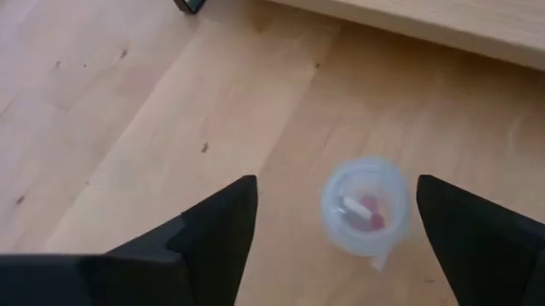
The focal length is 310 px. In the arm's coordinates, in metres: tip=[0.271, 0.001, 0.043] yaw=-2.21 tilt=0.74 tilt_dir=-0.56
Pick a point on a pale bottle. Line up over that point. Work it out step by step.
Pale bottle: pixel (365, 214)
Where the gripper would land: (334, 215)
Offset right in the picture: about 0.016 m
Offset up in the picture: about -0.001 m
Picture right, in the arm's axes = (cos(yaw), sin(yaw)) = (cos(-2.21), sin(-2.21)) = (-0.597, -0.803)
Picture up, in the arm's axes = (-sin(yaw), cos(yaw)) = (0.803, -0.597)
Move = offset right * picture right + offset up * picture up = 0.016 * (-0.597, -0.803) + (-0.001) * (0.803, -0.597) = (-0.010, -0.012) m
New position = tip + move = (0.271, 0.001) + (-0.010, -0.012) = (0.261, -0.011) m
Length of the move = sqrt((-0.010)^2 + (-0.012)^2) = 0.016 m
Already lined up (within 0.02 m)? 0.016 < 0.02, so yes
